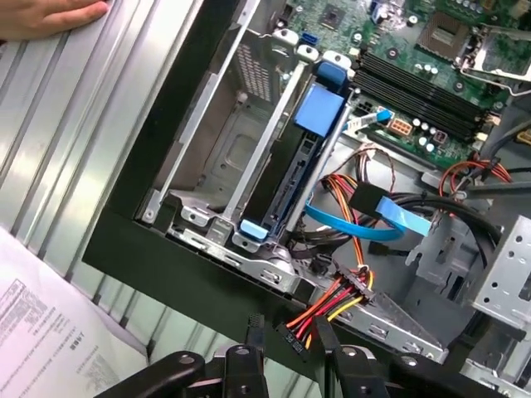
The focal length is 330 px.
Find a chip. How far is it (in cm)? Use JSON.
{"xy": [443, 36], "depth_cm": 32.9}
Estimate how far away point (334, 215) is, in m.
0.35
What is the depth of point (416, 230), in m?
0.16
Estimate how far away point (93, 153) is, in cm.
36.7
